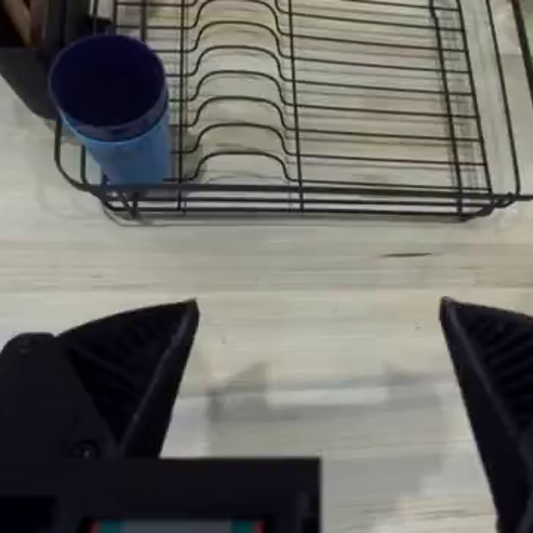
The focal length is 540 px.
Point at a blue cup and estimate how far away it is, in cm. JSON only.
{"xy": [105, 74], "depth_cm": 37.4}
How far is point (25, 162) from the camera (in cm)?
48.2
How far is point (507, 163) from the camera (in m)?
0.569
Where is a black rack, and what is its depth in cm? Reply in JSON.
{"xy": [345, 98], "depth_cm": 55.8}
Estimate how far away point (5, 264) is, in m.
0.454
